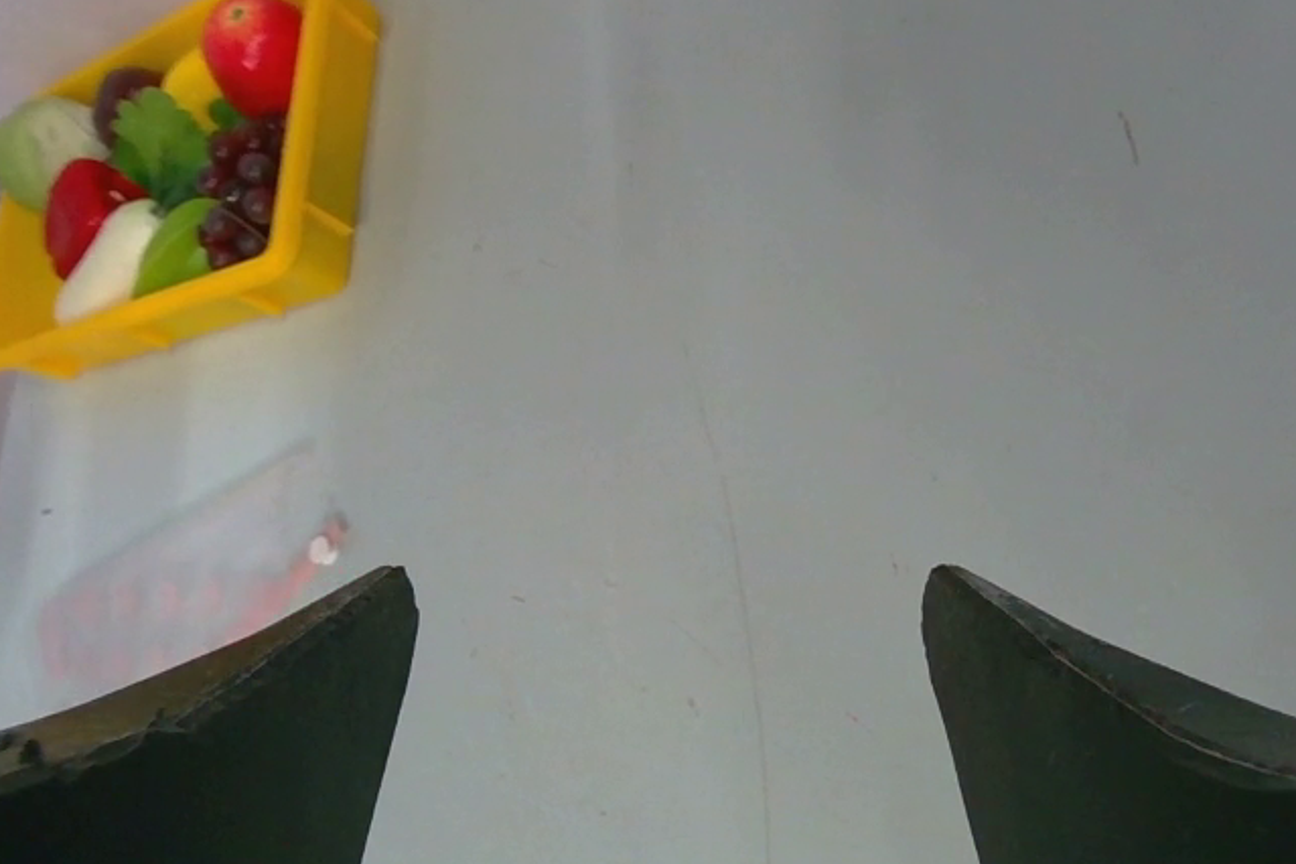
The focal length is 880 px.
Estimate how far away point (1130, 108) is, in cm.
34.7
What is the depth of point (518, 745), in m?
0.418
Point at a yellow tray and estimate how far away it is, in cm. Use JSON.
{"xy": [15, 341], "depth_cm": 68.3}
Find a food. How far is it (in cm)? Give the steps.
Location: (45, 134)
Opposite edges: (0, 182), (87, 109)
Span in the image = √((87 − 0)² + (182 − 109)²) = 114 px
Actual span ≈ 9.1 cm
Depth = focal length × actual span / span in the image = 880 × 9.1 / 114 = 70.2 cm
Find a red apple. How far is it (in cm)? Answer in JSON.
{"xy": [266, 67], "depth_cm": 56.7}
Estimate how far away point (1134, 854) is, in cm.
8.3
